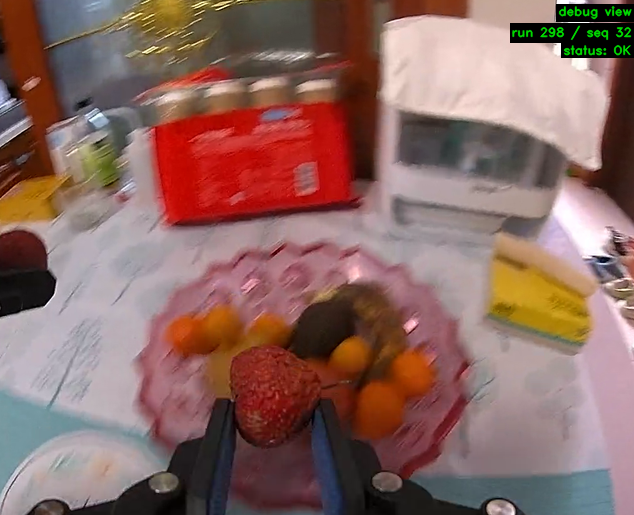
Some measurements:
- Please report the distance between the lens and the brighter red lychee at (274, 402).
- The brighter red lychee at (274, 402) sits 10.3 centimeters from the camera.
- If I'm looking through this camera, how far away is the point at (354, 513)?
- From the viewpoint of this photo, the point at (354, 513) is 6.8 centimeters away.
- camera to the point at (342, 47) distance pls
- The distance between the camera and the point at (342, 47) comes out to 57.4 centimeters.
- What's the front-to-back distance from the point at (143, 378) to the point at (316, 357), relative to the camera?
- How much farther the point at (316, 357) is than the point at (143, 378) from the camera: 5.6 centimeters.
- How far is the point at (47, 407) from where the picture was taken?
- Relative to the camera, the point at (47, 407) sits at a depth of 30.6 centimeters.
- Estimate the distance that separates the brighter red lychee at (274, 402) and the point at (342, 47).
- Going straight from the brighter red lychee at (274, 402) to the point at (342, 47) covers 61.8 centimeters.
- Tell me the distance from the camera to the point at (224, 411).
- The depth of the point at (224, 411) is 10.3 centimeters.
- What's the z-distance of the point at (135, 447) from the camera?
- The point at (135, 447) sits 28.5 centimeters from the camera.
